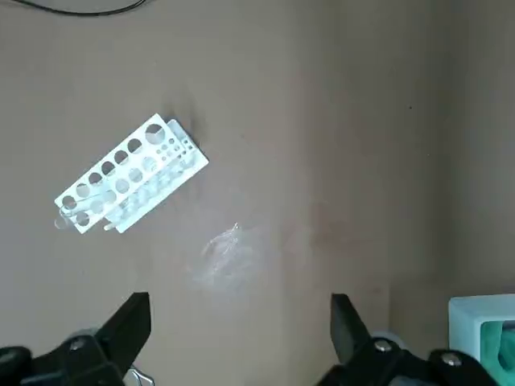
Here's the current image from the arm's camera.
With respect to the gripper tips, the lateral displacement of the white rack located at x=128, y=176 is 20.0 cm left.
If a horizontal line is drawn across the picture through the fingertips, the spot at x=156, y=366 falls below it.
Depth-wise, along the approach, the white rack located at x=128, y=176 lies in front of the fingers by 33.2 cm.
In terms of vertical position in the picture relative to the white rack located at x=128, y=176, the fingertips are further down.
